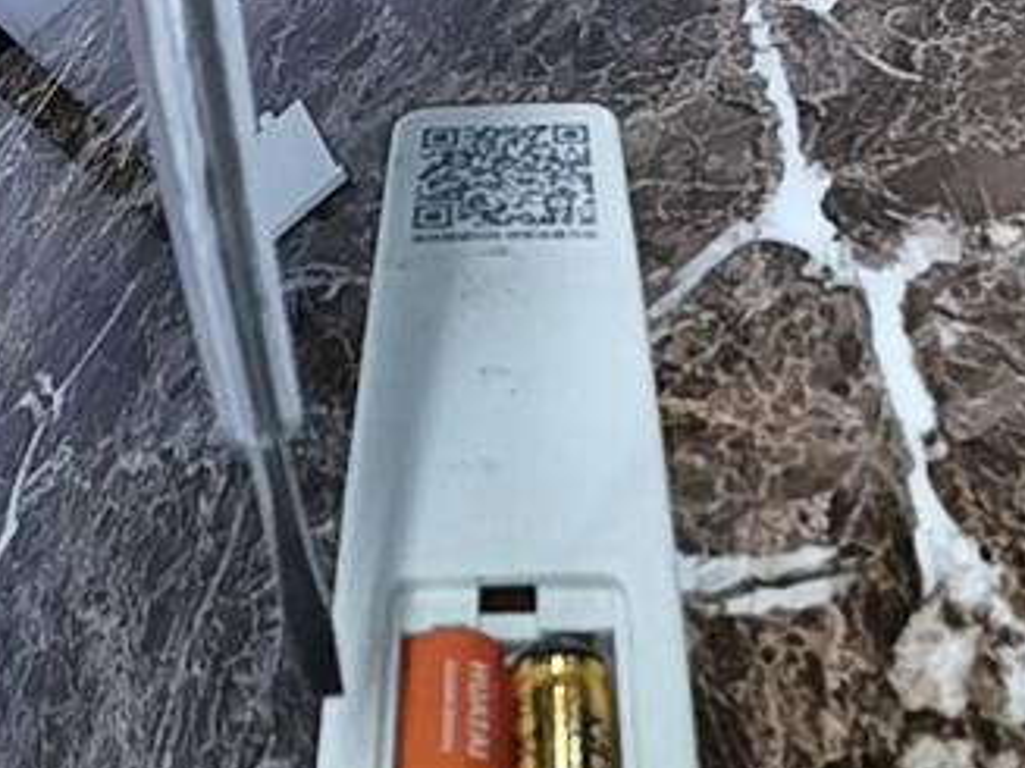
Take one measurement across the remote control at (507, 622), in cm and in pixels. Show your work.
Physical size ≈ 3.5 cm
Endpoints: (333, 622), (681, 622)
Size in the image = 681 − 333 = 348 px
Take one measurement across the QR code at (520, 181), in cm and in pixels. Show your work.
Physical size ≈ 2.5 cm
Endpoints: (418, 181), (593, 181)
Size in the image = 593 − 418 = 175 px
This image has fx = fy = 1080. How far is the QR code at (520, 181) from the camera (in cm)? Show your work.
Distance = focal length × physical size ÷ size in the image = 1080 × 2.5 ÷ 175 = 15.4 cm
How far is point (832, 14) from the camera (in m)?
0.198
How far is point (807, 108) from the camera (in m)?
0.187
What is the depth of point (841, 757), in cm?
11.9
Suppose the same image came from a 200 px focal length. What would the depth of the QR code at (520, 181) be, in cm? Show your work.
Distance = focal length × physical size ÷ size in the image = 200 × 2.5 ÷ 175 = 2.9 cm
